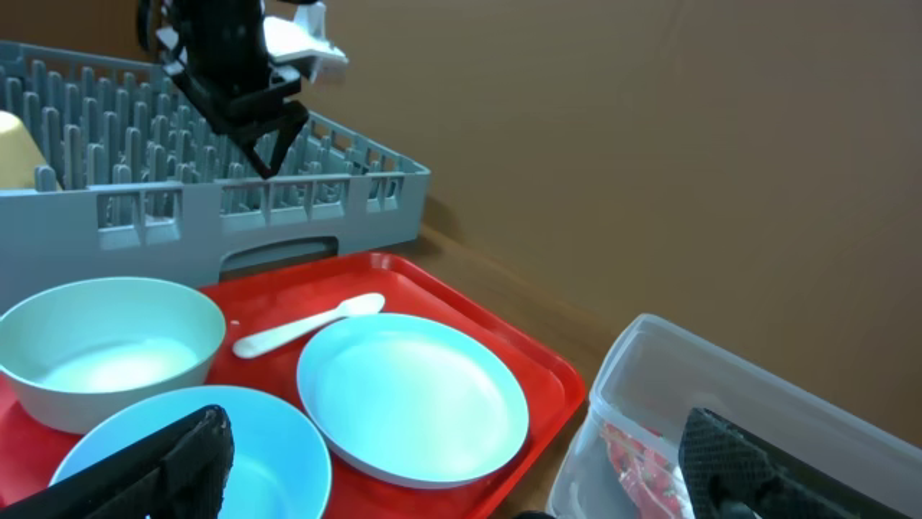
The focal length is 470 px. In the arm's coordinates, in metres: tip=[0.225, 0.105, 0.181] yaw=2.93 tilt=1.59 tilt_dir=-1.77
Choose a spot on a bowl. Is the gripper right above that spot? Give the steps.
Bowl: pixel (110, 339)
Where the gripper would land: below the image
Gap right in the image ≈ -0.204 m
Gap up in the image ≈ 0.206 m
Image right, in the arm's axes = (cos(yaw), sin(yaw)) = (cos(2.93), sin(2.93)) = (-0.978, 0.210)
Image up, in the arm's axes = (-sin(yaw), cos(yaw)) = (-0.210, -0.978)
Move = gap right × image right + gap up × image up = -0.204 × (-0.978, 0.210) + 0.206 × (-0.210, -0.978) = (0.156, -0.244) m
Goal = tip + move = (0.225, 0.105) + (0.156, -0.244) = (0.381, -0.139) m
Distance to move = √(0.156² + (-0.244)²) = 0.290 m
Lined up (within 0.02 m)? 0.290 ≥ 0.02, so no
